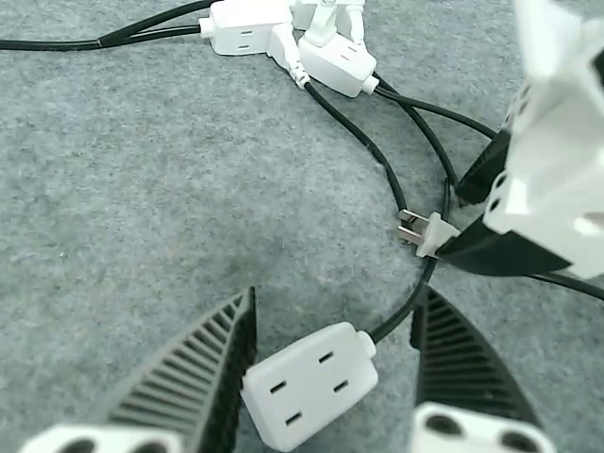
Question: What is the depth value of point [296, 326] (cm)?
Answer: about 16.4cm

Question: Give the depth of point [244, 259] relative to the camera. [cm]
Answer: about 16.8cm

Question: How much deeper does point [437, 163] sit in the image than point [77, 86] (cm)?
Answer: about 3.5cm

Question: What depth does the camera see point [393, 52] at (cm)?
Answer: about 21.5cm

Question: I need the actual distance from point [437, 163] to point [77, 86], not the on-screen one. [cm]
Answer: about 16.1cm

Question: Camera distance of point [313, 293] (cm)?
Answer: about 17.0cm

